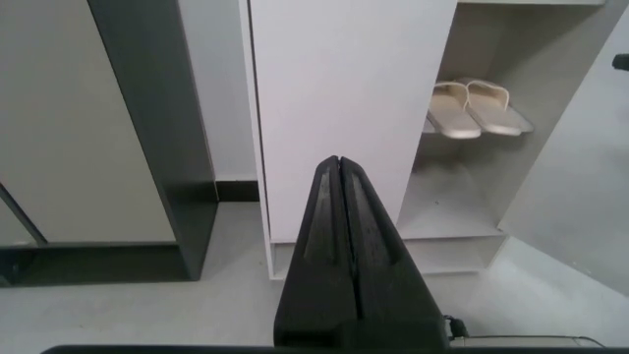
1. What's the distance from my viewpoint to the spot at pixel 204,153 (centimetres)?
The distance between the lens and the spot at pixel 204,153 is 73.7 cm.
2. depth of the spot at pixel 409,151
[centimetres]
The spot at pixel 409,151 has a depth from the camera of 49.5 cm.
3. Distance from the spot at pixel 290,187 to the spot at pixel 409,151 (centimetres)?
The estimated distance from the spot at pixel 290,187 to the spot at pixel 409,151 is 19.5 cm.
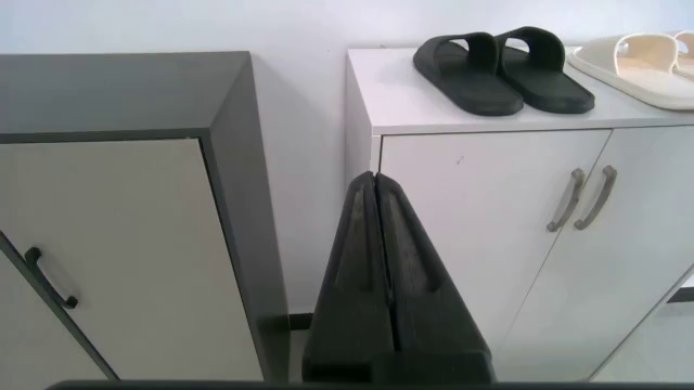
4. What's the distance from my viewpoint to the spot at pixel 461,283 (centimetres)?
The distance between the lens and the spot at pixel 461,283 is 48.7 cm.
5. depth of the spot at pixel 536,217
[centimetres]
The spot at pixel 536,217 has a depth from the camera of 40.1 cm.
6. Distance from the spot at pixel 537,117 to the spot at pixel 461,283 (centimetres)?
The estimated distance from the spot at pixel 537,117 to the spot at pixel 461,283 is 24.6 cm.
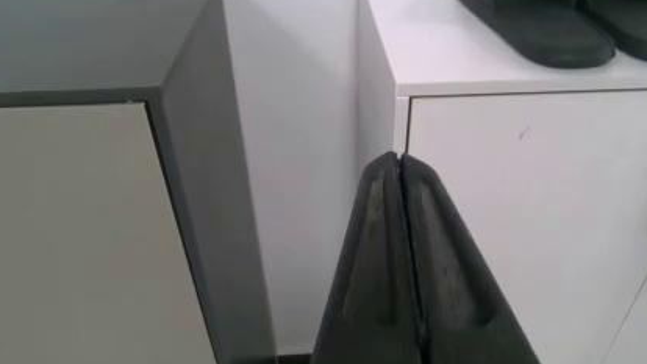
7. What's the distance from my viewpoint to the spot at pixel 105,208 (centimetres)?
The distance between the lens and the spot at pixel 105,208 is 36.5 cm.
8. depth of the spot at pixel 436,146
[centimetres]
The spot at pixel 436,146 has a depth from the camera of 34.9 cm.
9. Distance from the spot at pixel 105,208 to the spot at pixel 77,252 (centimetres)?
The estimated distance from the spot at pixel 105,208 to the spot at pixel 77,252 is 5.6 cm.
